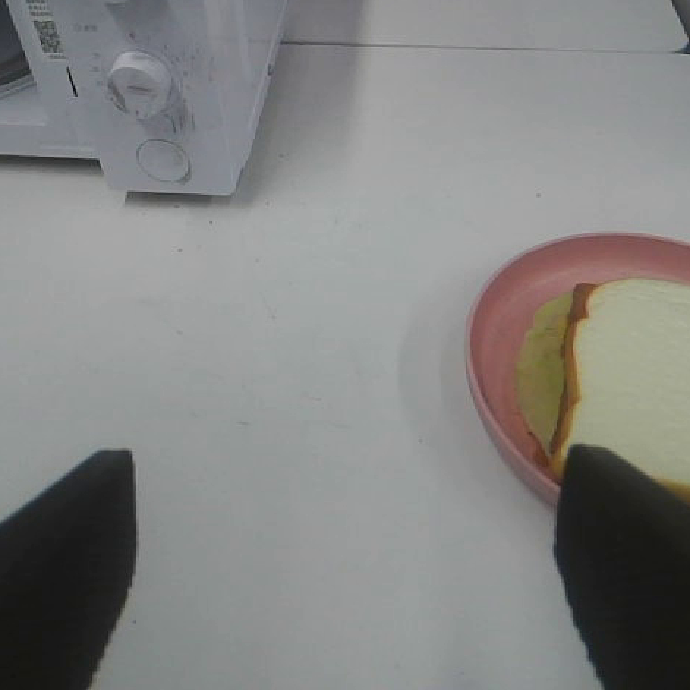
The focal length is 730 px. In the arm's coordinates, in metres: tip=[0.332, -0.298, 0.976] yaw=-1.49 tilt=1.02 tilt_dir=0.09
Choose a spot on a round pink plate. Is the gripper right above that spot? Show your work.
Round pink plate: pixel (503, 330)
Where the gripper would land: below the picture
Error right in the picture ≈ 0.098 m
Error up in the picture ≈ 0.211 m
Picture right, in the arm's axes = (cos(yaw), sin(yaw)) = (cos(-1.49), sin(-1.49)) = (0.081, -0.997)
Picture up, in the arm's axes = (-sin(yaw), cos(yaw)) = (0.997, 0.081)
Move = error right × picture right + error up × picture up = 0.098 × (0.081, -0.997) + 0.211 × (0.997, 0.081) = (0.218, -0.081) m
New position = tip + move = (0.332, -0.298) + (0.218, -0.081) = (0.550, -0.379) m
Length of the move = √(0.218² + (-0.081)²) = 0.233 m
Lined up (within 0.02 m)? 0.233 ≥ 0.02, so no
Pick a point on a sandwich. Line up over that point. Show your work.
Sandwich: pixel (676, 399)
Where the gripper would land: below the picture
Error right in the picture ≈ 0.166 m
Error up in the picture ≈ 0.137 m
Picture right, in the arm's axes = (cos(yaw), sin(yaw)) = (cos(-1.49), sin(-1.49)) = (0.081, -0.997)
Picture up, in the arm's axes = (-sin(yaw), cos(yaw)) = (0.997, 0.081)
Move = error right × picture right + error up × picture up = 0.166 × (0.081, -0.997) + 0.137 × (0.997, 0.081) = (0.150, -0.154) m
New position = tip + move = (0.332, -0.298) + (0.150, -0.154) = (0.482, -0.452) m
Length of the move = √(0.150² + (-0.154)²) = 0.215 m
Lined up already (within 0.02 m)? 0.215 ≥ 0.02, so no
